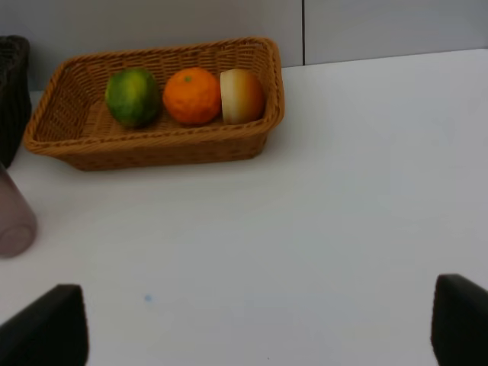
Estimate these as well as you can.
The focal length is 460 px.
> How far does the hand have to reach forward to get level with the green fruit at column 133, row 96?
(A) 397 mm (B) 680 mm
A
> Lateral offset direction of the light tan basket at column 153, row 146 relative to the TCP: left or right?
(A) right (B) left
B
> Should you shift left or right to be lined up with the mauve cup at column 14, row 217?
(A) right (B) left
B
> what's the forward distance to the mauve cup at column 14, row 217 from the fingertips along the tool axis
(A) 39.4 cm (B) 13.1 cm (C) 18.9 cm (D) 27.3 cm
D
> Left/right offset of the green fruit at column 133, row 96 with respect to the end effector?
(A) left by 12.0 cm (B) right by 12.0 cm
A
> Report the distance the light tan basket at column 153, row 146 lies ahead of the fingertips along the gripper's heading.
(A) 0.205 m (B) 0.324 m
B
